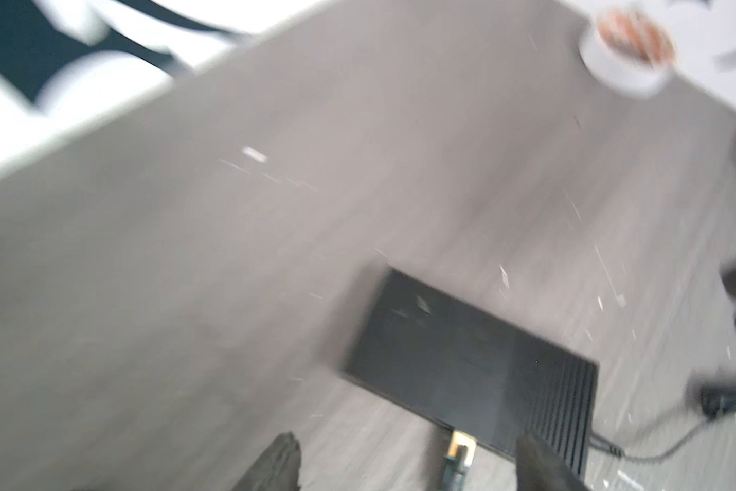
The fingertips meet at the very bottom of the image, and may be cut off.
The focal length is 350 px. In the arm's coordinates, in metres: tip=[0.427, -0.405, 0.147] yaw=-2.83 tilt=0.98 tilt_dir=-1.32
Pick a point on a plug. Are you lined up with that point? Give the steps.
Plug: pixel (460, 448)
Going straight down, the gripper lands at: (380, 461)
Offset right in the picture ≈ 0.042 m
Offset up in the picture ≈ 0.005 m
Picture right, in the arm's axes = (cos(yaw), sin(yaw)) = (cos(-2.83), sin(-2.83)) = (-0.952, -0.307)
Picture up, in the arm's axes = (-sin(yaw), cos(yaw)) = (0.307, -0.952)
Move = offset right * picture right + offset up * picture up = 0.042 * (-0.952, -0.307) + 0.005 * (0.307, -0.952) = (-0.038, -0.018) m
Goal = tip + move = (0.427, -0.405) + (-0.038, -0.018) = (0.389, -0.423) m
Distance to move = sqrt((-0.038)^2 + (-0.018)^2) = 0.042 m
Lined up (within 0.02 m)? 0.042 >= 0.02, so no
